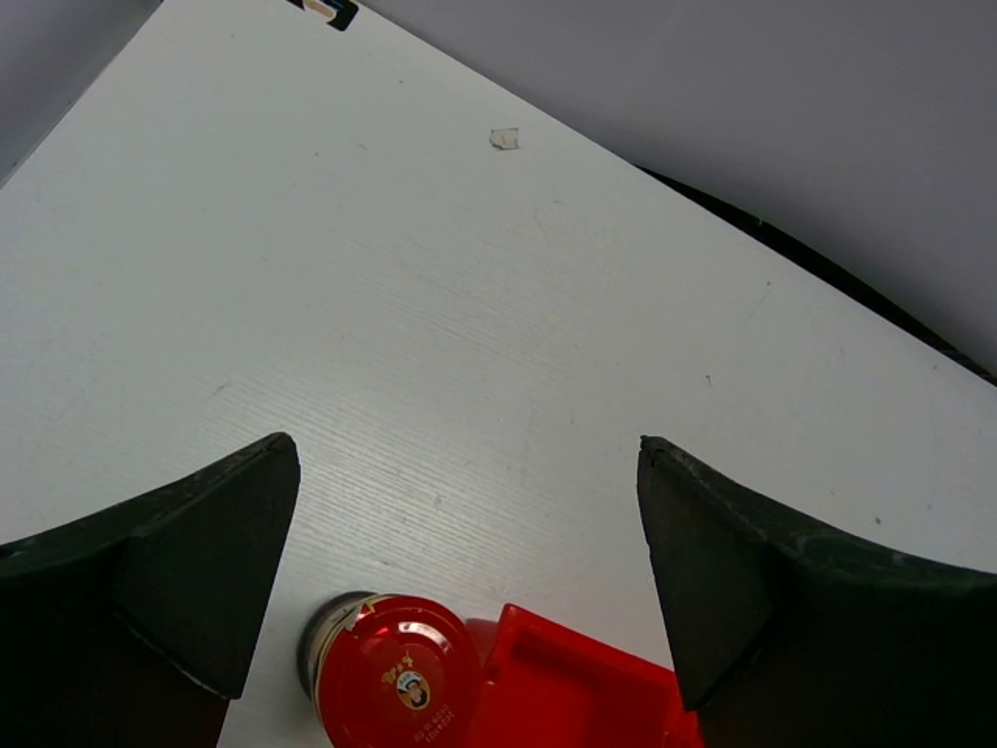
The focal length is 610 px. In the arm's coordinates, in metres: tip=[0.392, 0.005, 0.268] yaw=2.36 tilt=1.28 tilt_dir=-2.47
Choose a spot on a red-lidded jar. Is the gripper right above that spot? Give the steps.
Red-lidded jar: pixel (390, 669)
Where the gripper would land: (317, 548)
Error right in the picture ~ 0.015 m
Error up in the picture ~ -0.058 m
Picture right, in the arm's axes = (cos(yaw), sin(yaw)) = (cos(2.36), sin(2.36)) = (-0.710, 0.704)
Picture up, in the arm's axes = (-sin(yaw), cos(yaw)) = (-0.704, -0.710)
Move = error right * picture right + error up * picture up = 0.015 * (-0.710, 0.704) + (-0.058) * (-0.704, -0.710) = (0.030, 0.052) m
New position = tip + move = (0.392, 0.005) + (0.030, 0.052) = (0.422, 0.057) m
Length of the move = sqrt(0.030**2 + 0.052**2) = 0.060 m
Lined up (within 0.02 m)? 0.060 >= 0.02, so no
